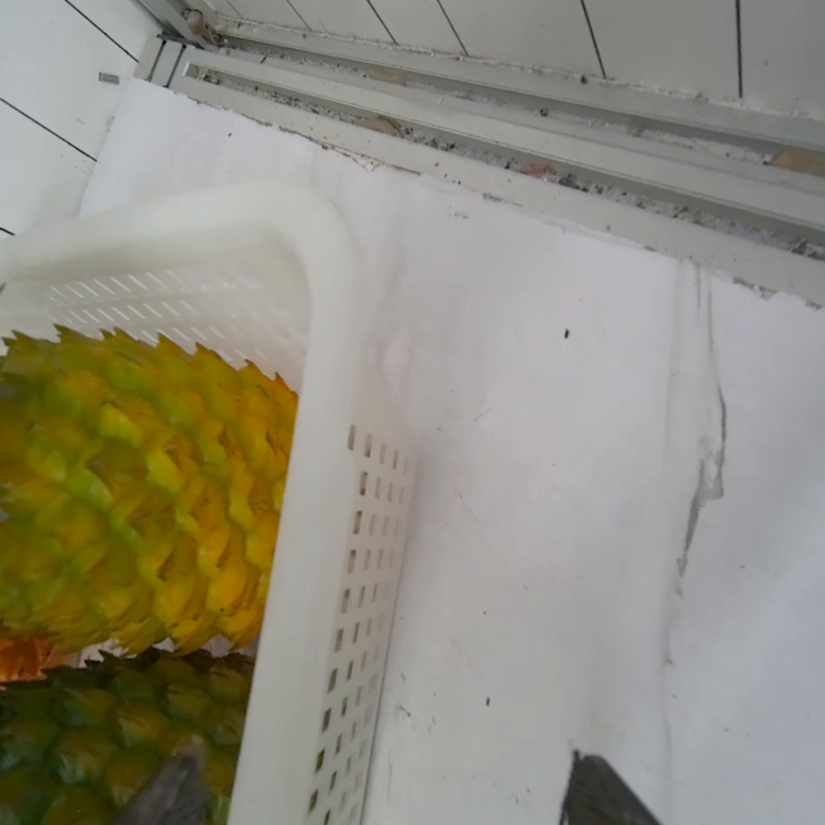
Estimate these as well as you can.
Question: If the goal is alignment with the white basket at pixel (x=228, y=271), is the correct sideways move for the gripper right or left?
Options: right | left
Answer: left

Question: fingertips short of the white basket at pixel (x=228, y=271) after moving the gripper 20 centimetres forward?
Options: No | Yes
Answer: No

